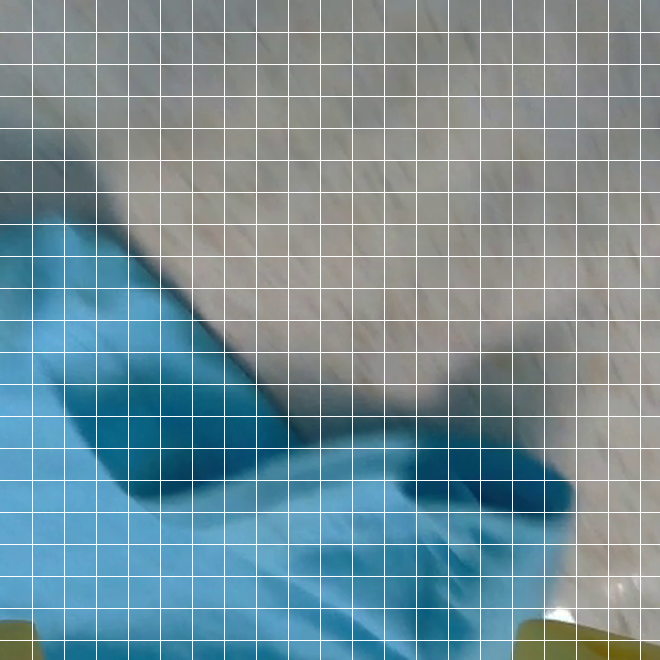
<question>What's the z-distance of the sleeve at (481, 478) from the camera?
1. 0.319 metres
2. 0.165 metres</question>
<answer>2. 0.165 metres</answer>
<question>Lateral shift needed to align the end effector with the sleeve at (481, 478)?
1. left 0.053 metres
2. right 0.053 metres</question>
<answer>2. right 0.053 metres</answer>
